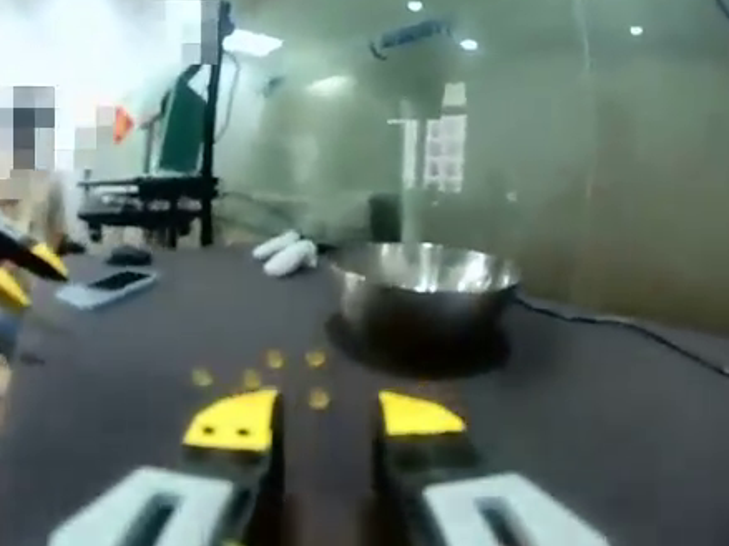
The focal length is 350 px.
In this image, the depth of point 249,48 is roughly one hundred twenty-four centimetres.
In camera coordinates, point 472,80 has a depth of sixty centimetres.
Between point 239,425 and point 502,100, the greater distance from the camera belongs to point 502,100.
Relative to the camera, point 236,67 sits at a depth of one hundred thirty-five centimetres.
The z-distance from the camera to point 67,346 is twenty-five centimetres.
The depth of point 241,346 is thirty-three centimetres.
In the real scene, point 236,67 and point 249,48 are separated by fourteen centimetres, point to point.
